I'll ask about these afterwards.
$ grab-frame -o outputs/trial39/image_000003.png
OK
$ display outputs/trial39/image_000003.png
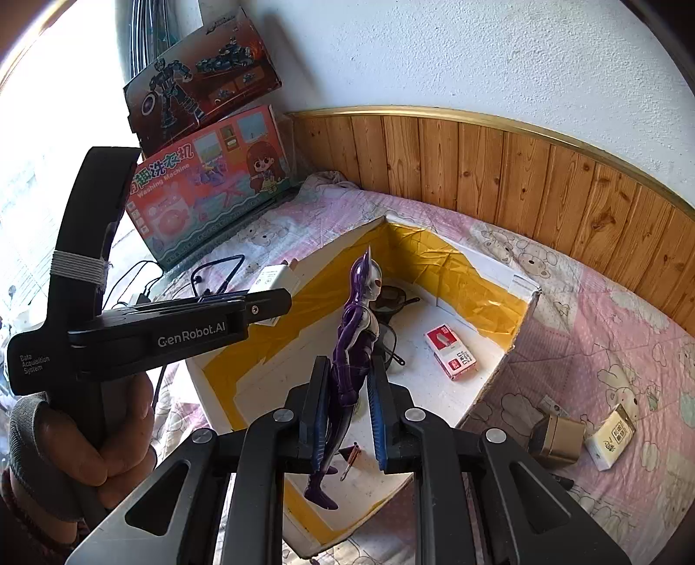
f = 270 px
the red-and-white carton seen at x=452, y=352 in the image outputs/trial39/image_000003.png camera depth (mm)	303
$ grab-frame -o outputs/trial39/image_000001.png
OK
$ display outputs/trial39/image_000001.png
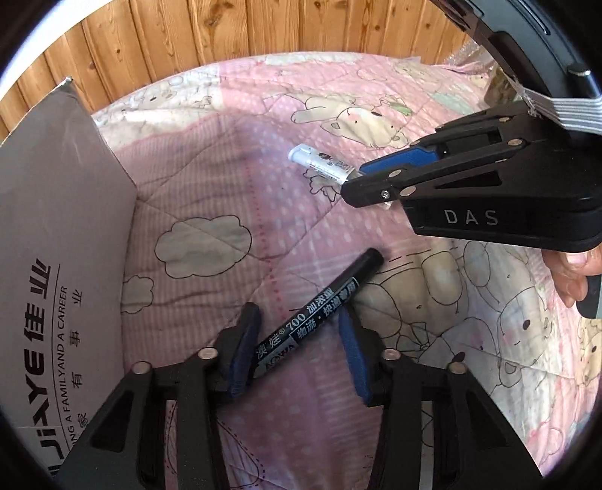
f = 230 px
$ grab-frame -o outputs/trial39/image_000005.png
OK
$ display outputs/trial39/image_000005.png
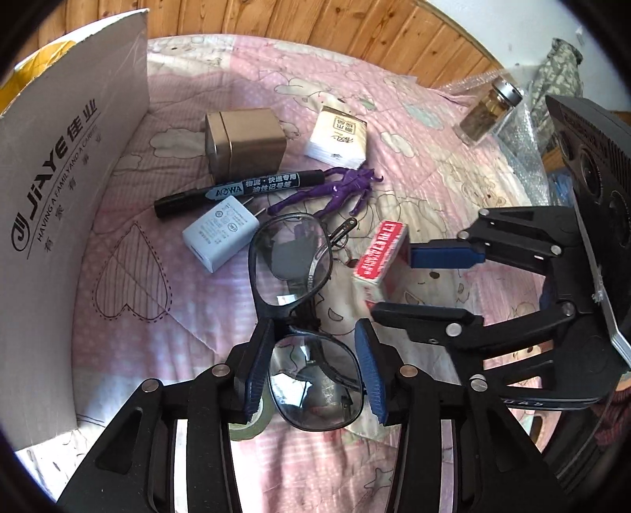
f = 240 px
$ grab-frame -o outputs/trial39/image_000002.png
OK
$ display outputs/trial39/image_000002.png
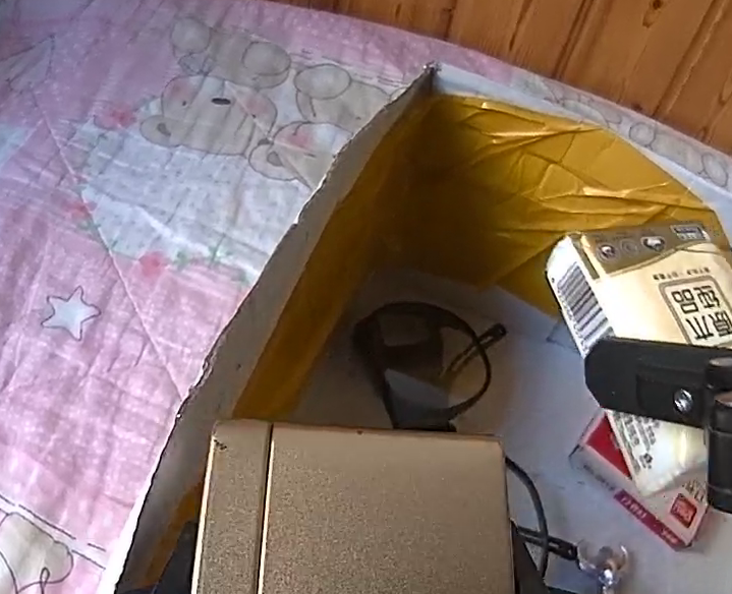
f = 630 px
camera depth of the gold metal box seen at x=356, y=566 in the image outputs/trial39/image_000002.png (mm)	89
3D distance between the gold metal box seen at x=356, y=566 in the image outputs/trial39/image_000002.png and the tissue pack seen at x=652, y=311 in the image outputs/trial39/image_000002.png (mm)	108
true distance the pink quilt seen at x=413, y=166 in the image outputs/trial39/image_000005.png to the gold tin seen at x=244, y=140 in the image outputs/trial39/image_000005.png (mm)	220
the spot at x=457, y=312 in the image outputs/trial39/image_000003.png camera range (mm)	343
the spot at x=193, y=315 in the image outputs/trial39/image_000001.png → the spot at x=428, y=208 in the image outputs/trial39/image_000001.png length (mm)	129
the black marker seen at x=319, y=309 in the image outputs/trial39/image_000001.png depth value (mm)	115
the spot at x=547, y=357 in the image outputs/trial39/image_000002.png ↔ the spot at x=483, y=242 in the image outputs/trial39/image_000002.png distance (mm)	67
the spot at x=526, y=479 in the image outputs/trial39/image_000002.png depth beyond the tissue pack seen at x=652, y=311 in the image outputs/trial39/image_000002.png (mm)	97
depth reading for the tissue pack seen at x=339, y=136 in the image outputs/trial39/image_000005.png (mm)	208
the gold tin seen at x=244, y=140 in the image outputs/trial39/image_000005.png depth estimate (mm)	144
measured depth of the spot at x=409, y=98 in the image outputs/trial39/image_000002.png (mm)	213
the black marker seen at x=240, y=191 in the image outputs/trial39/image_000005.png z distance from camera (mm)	167
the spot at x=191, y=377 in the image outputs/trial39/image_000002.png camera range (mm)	256
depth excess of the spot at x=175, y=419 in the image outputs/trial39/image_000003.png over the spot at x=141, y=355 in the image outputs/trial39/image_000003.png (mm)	221
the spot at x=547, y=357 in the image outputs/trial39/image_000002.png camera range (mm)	294
